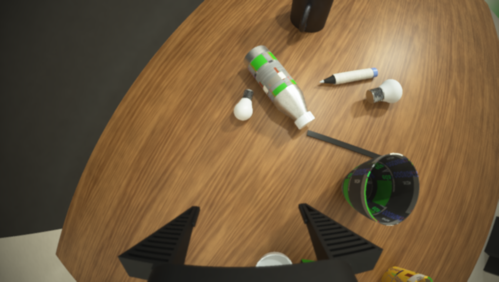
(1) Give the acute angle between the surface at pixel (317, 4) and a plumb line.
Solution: 0°
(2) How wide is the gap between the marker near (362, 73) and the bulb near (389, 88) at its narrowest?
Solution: 0.7 inches
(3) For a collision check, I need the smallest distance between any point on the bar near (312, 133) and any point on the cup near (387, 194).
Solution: 1.1 inches
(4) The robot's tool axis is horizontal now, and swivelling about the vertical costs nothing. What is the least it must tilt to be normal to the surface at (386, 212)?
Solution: 6°
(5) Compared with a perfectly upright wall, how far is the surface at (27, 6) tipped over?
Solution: 0°
